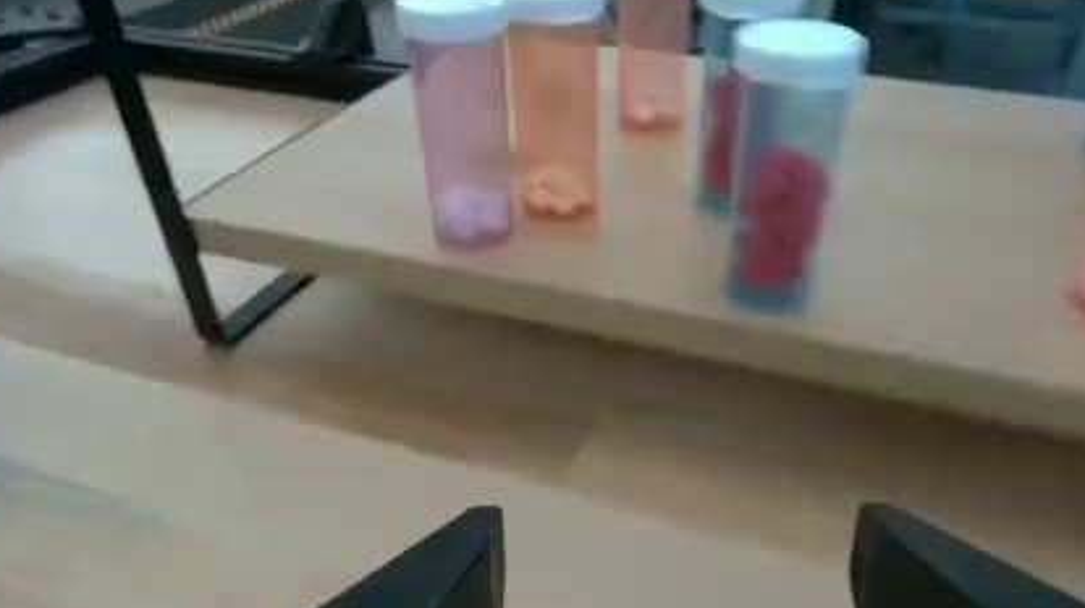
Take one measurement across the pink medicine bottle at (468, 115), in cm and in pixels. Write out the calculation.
Actual size ≈ 2.3 cm
Edges: (417, 117), (506, 115)
Size in pixels = sqrt((506 - 417)^2 + (117 - 115)^2) = 89 px
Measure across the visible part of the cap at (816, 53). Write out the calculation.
Actual size ≈ 2.9 cm
Edges: (735, 53), (866, 53)
Size in pixels = 866 - 735 = 131 px
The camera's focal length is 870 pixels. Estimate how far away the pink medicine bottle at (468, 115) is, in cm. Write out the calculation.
Distance = focal length * actual size / size in pixels = 870 * 2.3 / 89 = 22.5 cm
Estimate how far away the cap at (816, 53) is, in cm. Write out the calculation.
Distance = focal length * actual size / size in pixels = 870 * 2.9 / 131 = 19.3 cm
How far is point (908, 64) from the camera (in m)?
2.836
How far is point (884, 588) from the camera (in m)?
0.096
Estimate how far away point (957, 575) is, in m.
0.084
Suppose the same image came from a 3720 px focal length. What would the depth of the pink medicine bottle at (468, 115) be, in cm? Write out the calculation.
Distance = focal length * actual size / size in pixels = 3720 * 2.3 / 89 = 96.1 cm
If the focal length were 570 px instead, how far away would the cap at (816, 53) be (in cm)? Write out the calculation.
Distance = focal length * actual size / size in pixels = 570 * 2.9 / 131 = 12.6 cm
